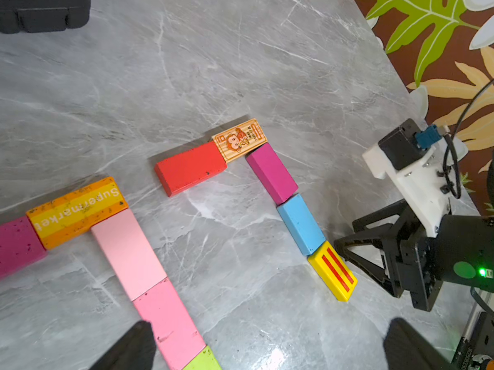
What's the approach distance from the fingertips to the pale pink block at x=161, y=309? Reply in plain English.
Estimated 86 mm.
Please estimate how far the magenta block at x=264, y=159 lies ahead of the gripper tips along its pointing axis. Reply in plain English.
216 mm in the pointing direction.
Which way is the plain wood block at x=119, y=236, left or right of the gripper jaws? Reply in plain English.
It's left for the plain wood block at x=119, y=236.
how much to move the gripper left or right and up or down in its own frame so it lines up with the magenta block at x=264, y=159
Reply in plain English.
To center the magenta block at x=264, y=159 on the tool axis, the gripper moves 5 mm left and 32 mm down.
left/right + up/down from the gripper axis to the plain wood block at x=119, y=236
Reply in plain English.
The gripper should go 114 mm left and 45 mm down.
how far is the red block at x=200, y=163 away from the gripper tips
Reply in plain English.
It's 192 mm.
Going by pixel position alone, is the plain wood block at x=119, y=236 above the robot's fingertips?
Yes.
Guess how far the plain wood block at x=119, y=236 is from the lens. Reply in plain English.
It's roughly 214 mm from the lens.
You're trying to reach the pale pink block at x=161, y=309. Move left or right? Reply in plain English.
Going by the photo, left.
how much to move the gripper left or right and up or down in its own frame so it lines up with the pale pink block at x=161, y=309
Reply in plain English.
To line the gripper up with the pale pink block at x=161, y=309 in its own frame, it should move 82 mm left and 91 mm down.
